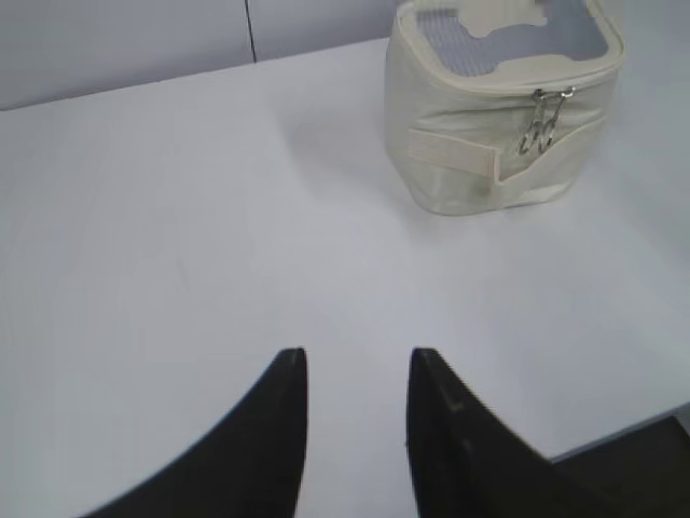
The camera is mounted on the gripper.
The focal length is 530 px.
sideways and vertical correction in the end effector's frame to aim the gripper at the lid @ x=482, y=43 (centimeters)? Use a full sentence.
Move the gripper 10.3 cm to the right and 7.0 cm up.
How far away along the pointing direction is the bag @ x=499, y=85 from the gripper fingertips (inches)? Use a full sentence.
Ignoring sideways offset, the bag @ x=499, y=85 is ahead of the fingertips along the approach axis by 11.5 in.
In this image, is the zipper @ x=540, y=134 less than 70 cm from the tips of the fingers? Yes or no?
Yes
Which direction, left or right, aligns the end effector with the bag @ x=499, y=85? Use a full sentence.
Compared with the jaws, the bag @ x=499, y=85 is off to the right.
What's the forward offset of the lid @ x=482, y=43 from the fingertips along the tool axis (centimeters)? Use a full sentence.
The approach-axis offset between the TCP and the lid @ x=482, y=43 is 35.0 cm.
